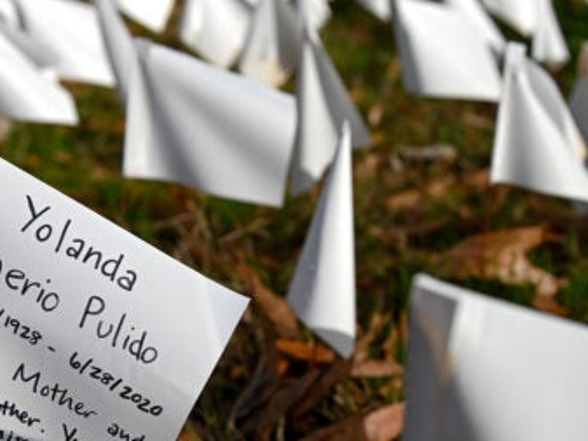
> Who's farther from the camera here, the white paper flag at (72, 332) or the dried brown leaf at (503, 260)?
the dried brown leaf
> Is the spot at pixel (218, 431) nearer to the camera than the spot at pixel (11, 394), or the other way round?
the spot at pixel (11, 394)
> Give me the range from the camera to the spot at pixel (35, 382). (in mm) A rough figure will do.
approx. 407 mm
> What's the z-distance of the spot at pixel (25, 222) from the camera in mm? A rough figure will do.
approx. 381 mm
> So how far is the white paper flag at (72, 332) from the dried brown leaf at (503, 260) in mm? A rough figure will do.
approx. 423 mm
